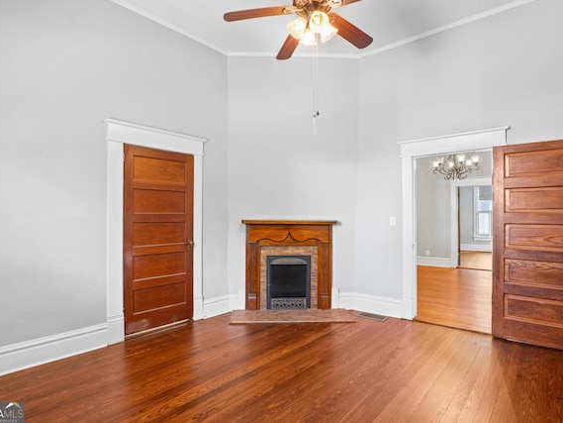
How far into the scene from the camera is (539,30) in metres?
3.47

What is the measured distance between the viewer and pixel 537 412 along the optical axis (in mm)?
2254

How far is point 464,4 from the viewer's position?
144 inches

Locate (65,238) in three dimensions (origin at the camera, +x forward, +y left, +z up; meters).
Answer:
(3.14, 2.01, -0.25)

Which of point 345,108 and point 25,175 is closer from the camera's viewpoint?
point 25,175

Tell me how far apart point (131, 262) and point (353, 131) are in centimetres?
331

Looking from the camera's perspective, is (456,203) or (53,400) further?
(456,203)

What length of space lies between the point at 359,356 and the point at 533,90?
320 centimetres

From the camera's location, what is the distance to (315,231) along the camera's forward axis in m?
4.62

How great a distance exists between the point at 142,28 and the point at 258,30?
132cm

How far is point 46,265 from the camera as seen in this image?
3007 mm

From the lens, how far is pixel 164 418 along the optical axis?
7.12 feet

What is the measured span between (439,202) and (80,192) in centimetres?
788

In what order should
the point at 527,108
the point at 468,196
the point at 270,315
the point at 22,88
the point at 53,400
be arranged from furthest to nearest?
the point at 468,196, the point at 270,315, the point at 527,108, the point at 22,88, the point at 53,400

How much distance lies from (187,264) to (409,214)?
2.86 meters

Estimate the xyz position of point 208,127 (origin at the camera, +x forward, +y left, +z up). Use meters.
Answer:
(4.43, 0.96, 1.10)

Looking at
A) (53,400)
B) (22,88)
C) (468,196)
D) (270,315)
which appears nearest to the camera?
(53,400)

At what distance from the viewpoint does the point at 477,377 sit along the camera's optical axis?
108 inches

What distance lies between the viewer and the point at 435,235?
8.48 meters

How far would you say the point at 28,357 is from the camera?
290 cm

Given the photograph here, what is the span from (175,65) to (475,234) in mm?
11590

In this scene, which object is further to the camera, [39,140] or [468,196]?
[468,196]

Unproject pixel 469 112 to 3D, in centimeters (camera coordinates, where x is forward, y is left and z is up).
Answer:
(389, -214, 113)
